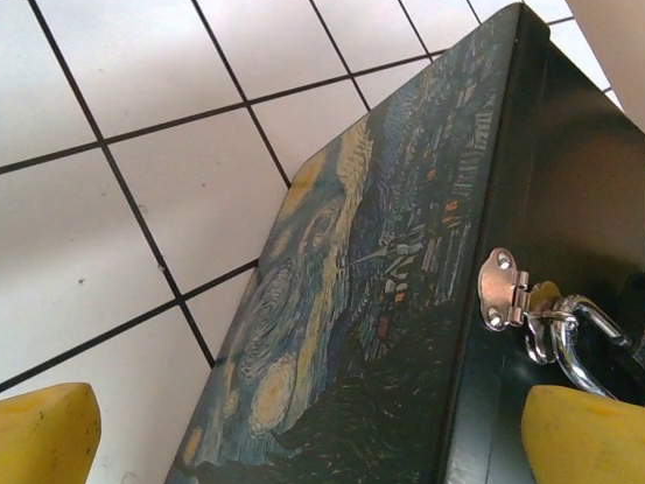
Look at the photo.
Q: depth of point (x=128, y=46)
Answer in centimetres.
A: 28.0
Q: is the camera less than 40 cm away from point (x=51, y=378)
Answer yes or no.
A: yes
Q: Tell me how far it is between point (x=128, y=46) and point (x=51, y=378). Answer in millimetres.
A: 199
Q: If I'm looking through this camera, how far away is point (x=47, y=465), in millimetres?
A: 76
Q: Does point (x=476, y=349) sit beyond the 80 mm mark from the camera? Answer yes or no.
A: yes
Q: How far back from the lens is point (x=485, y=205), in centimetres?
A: 12.9
